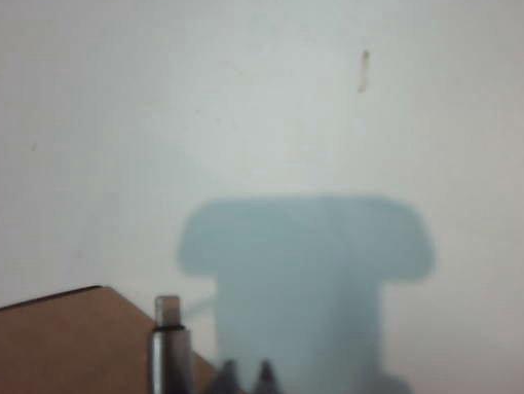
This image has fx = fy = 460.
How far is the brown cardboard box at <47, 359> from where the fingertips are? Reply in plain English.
Right now, the brown cardboard box at <47, 359> is 0.068 m from the gripper tips.
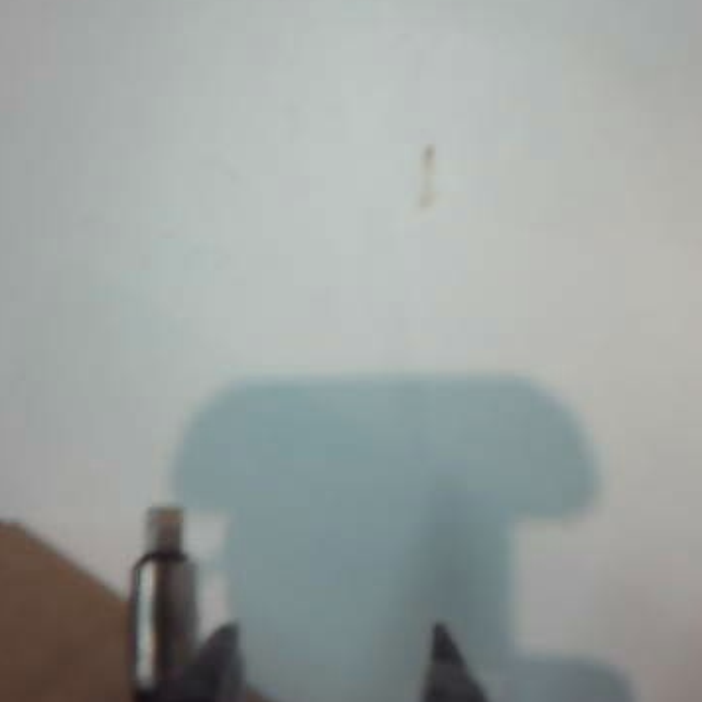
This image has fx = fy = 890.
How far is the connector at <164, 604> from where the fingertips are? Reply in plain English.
Right now, the connector at <164, 604> is 0.041 m from the gripper tips.
